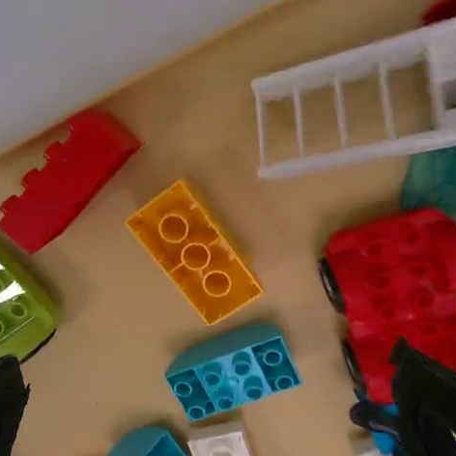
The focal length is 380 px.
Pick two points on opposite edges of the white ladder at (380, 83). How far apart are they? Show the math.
Actual span ~ 4.4 cm
Edges: (371, 43), (398, 155)
Span in the image = sqrt((398 - 371)**2 + (155 - 43)**2) = 115 px
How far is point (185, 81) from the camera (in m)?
0.171
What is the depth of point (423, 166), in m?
0.169
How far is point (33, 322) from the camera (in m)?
0.185
